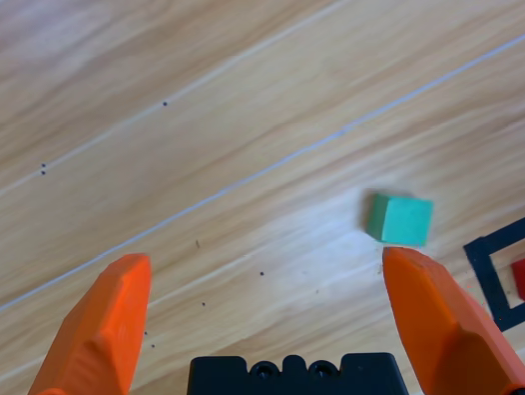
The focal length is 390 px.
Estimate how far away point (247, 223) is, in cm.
38.5
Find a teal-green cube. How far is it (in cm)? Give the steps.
Position in the image: (399, 220)
Opposite edges: (370, 216), (429, 224)
Size in pixels = √((429 - 370)² + (224 - 216)²) = 60 px
Physical size ≈ 5.2 cm
Depth = focal length · physical size / size in pixels = 390 · 5.2 / 60 = 33.8 cm
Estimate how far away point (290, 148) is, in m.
0.37
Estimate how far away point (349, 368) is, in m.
0.08
